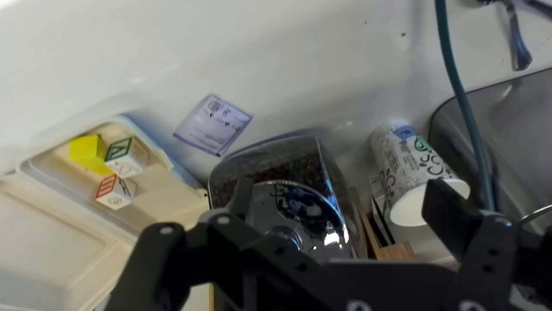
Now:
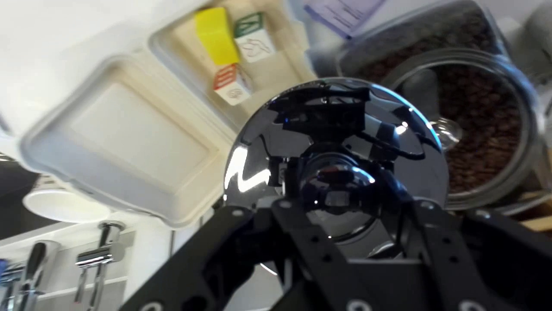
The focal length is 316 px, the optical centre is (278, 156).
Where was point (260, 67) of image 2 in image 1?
[139, 177]
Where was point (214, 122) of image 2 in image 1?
[101, 223]
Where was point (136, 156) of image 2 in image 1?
[21, 256]
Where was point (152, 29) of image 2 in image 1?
[24, 156]
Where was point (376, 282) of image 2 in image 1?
on the gripper
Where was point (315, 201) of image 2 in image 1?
moved
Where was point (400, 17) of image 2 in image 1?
[258, 140]
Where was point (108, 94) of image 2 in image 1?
out of view
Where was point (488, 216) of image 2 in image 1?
on the gripper
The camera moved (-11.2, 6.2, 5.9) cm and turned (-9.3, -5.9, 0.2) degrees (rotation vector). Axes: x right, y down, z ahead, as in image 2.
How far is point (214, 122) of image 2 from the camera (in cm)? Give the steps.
Same point in image 1: (101, 223)
Lens distortion: small
With the camera's turn undone = (101, 223) rotated by (9.3, 5.9, -0.2) degrees = (145, 169)
Disparity in x = 145 - 214 = -69 px
Pixels from centre = 145 - 278 = -133 px
Depth = (focal length * move right - pixels from centre * move ahead) / disparity = (316 * (-11.2) - (-133) * 5.9) / (-69) = (-3539.2 - (-784.7)) / (-69) = -2754.5 / (-69) = 39.9 cm
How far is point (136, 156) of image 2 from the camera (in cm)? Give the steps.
Same point in image 1: (21, 256)
Lens distortion: small
With the camera's turn undone = (21, 256) rotated by (9.3, 5.9, -0.2) degrees = (79, 198)
Disparity in x = 79 - 136 = -57 px
Pixels from centre = 79 - 278 = -199 px
Depth = (focal length * move right - pixels from centre * move ahead) / disparity = (316 * (-11.2) - (-199) * 5.9) / (-57) = (-3539.2 - (-1174.1)) / (-57) = -2365.1 / (-57) = 41.5 cm
